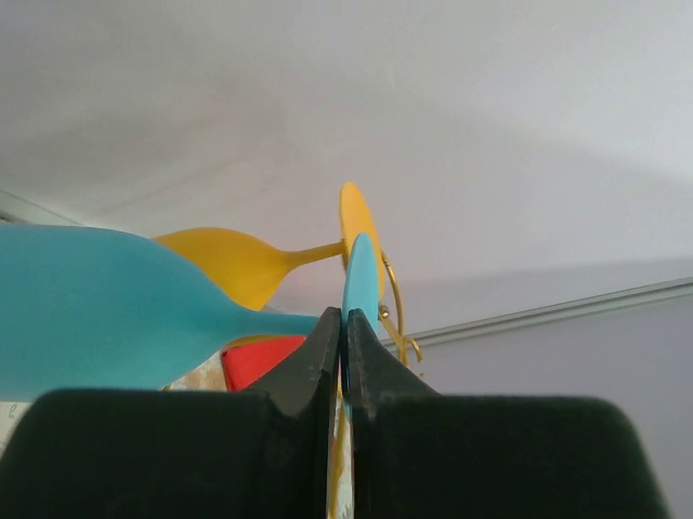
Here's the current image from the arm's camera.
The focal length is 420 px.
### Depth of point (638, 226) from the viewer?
Approximately 59.0 centimeters

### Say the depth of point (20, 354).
Approximately 12.4 centimeters

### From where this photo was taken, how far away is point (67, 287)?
Approximately 12.9 centimeters

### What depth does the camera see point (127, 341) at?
Approximately 13.5 centimeters

